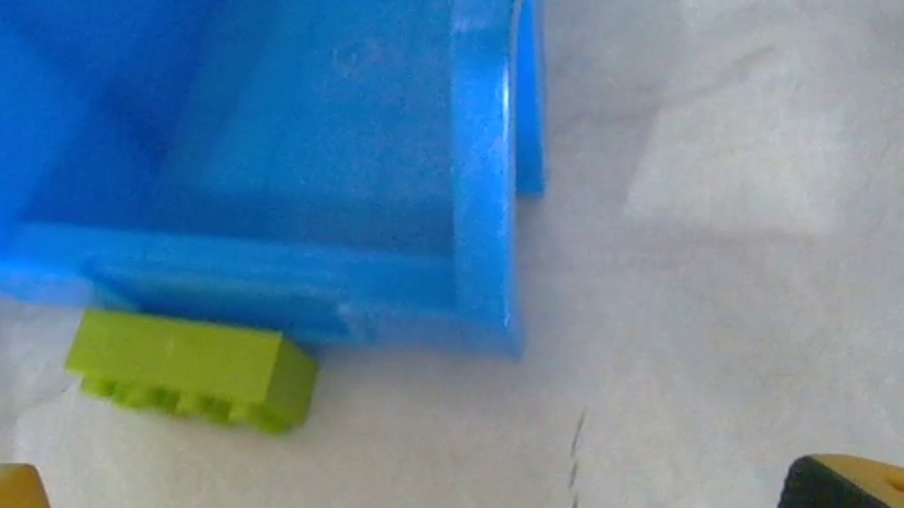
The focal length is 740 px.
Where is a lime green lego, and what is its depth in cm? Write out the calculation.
Position in the image: (227, 375)
Opposite edges: (73, 347), (311, 389)
Apparent size = √((311 - 73)² + (389 - 347)²) = 242 px
Actual size ≈ 6.9 cm
Depth = focal length × actual size / apparent size = 740 × 6.9 / 242 = 21.1 cm
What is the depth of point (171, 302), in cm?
20.5
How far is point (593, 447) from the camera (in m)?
0.199
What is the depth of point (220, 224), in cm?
25.2
